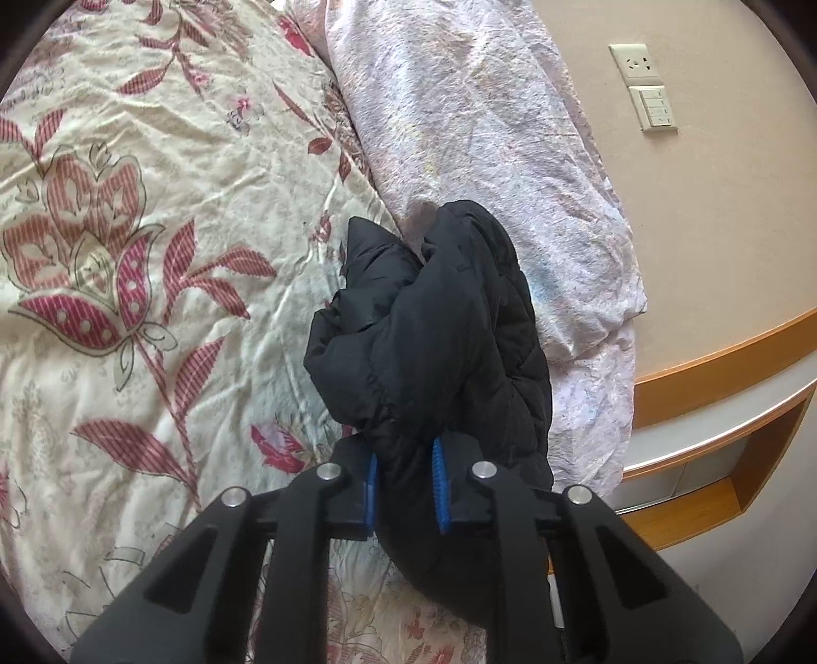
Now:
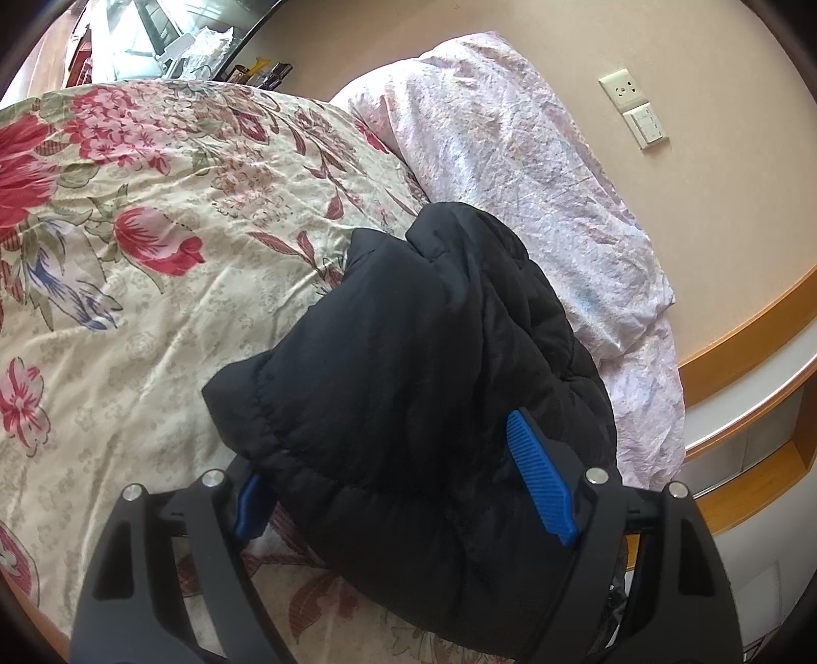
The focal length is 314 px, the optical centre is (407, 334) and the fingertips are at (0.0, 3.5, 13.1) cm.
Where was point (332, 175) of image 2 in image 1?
[180, 48]
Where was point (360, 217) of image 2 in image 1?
[191, 99]
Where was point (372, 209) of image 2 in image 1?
[224, 93]
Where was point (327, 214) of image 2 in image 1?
[122, 87]
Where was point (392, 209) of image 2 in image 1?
[266, 103]
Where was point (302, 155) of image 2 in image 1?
[146, 25]
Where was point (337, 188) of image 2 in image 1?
[175, 61]
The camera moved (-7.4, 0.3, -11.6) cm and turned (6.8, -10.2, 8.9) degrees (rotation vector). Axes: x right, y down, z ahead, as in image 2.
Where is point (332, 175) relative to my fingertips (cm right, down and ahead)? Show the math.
In image 1: (180, 48)
Lens distortion: too large to triangulate
Estimated depth ~ 24.1 cm
Right of the camera ~ -6.5 cm
Down from the camera ~ -13.7 cm
Offset = (right, down, depth) - fingertips = (-6.5, -13.7, 24.1) - (0.0, 3.5, 13.1) = (-6.5, -17.2, 11.0) cm
Between the fingers? no
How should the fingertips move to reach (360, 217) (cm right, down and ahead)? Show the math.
In image 1: (191, 99)
Lens distortion: too large to triangulate
Estimated depth ~ 24.8 cm
Right of the camera ~ -3.9 cm
Down from the camera ~ -9.8 cm
Offset = (right, down, depth) - fingertips = (-3.9, -9.8, 24.8) - (0.0, 3.5, 13.1) = (-3.9, -13.3, 11.7) cm
Between the fingers? no
